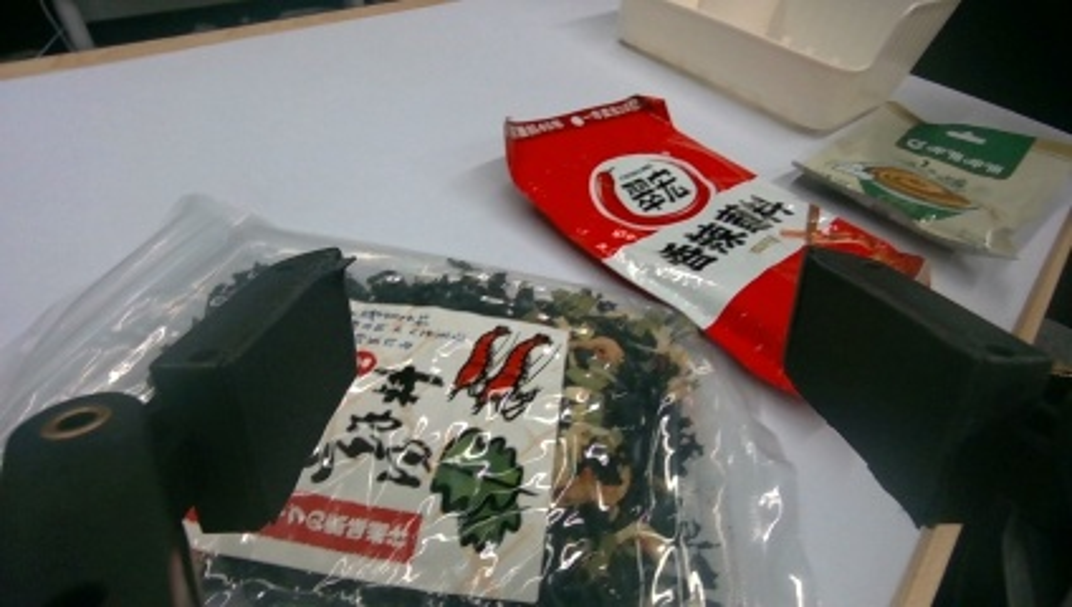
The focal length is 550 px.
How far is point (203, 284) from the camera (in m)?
0.223
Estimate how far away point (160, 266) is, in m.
0.230
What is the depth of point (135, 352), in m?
0.192
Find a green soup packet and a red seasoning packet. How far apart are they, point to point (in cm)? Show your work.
Green soup packet: at (906, 178), depth ≈ 34.3 cm
Red seasoning packet: at (668, 211), depth ≈ 30.6 cm
Offset in the image plane ≈ 16.2 cm
Depth offset = 34.3 − 30.6 = 3.7 cm
Total distance = √(offset in the image plane² + depth offset²) = √(16.2² + 3.7²) = 16.6 cm
